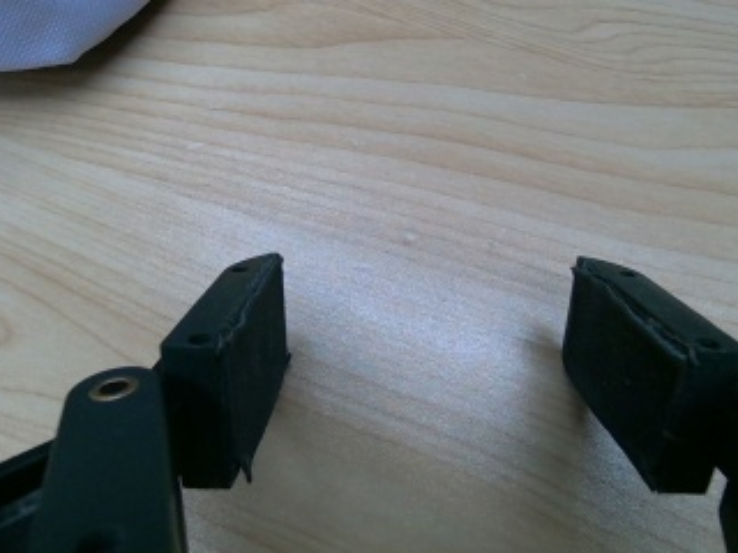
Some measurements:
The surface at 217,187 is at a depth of 13.0 cm.
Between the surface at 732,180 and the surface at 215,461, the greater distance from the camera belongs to the surface at 732,180.
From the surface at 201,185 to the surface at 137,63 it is 5.5 cm.
